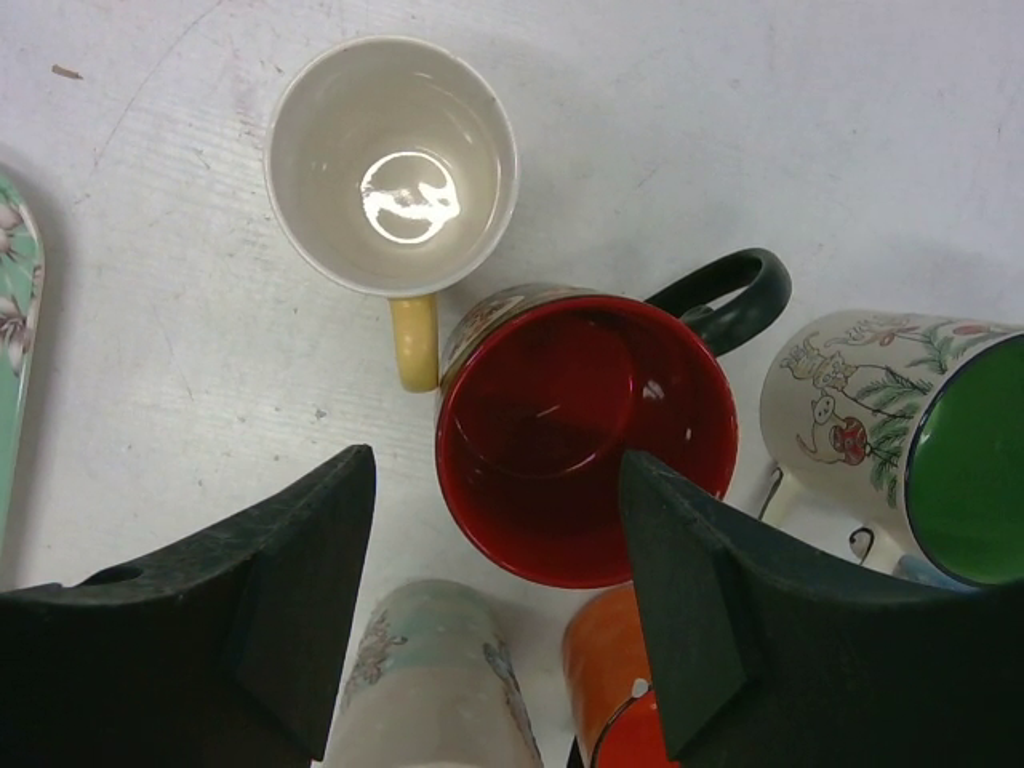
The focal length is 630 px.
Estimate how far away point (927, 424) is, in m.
0.23
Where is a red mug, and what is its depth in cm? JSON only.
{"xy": [584, 431], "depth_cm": 31.5}
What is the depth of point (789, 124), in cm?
30.9
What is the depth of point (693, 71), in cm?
29.9
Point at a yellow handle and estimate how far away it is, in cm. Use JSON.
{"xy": [416, 343], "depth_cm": 21.8}
